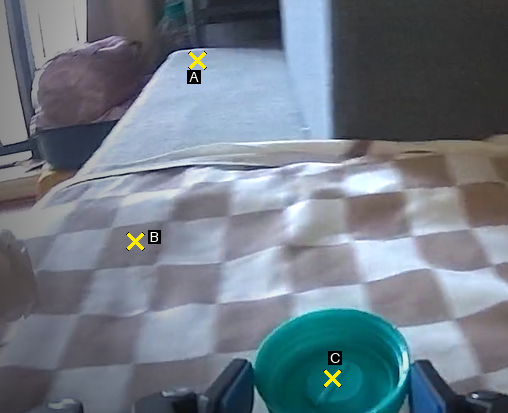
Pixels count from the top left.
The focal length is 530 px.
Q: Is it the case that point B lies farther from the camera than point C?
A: Yes
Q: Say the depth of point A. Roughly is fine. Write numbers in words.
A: Ninety-seven centimetres
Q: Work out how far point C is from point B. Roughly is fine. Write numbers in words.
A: Twenty centimetres
